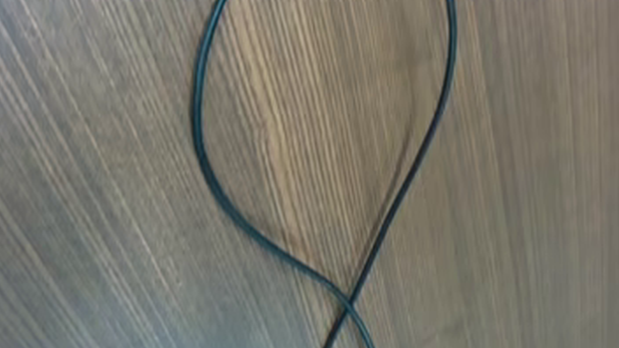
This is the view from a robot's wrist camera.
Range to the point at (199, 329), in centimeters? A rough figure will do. Somewhere near 25 centimeters.
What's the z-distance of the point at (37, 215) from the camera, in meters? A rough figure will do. Maybe 0.20 meters.
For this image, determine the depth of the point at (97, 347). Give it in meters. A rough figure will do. Somewhere near 0.23 meters.
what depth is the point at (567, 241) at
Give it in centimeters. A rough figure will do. It's 38 centimeters away.
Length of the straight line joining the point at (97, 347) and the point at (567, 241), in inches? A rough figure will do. Roughly 12 inches.
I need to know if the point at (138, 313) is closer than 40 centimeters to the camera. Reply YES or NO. YES.
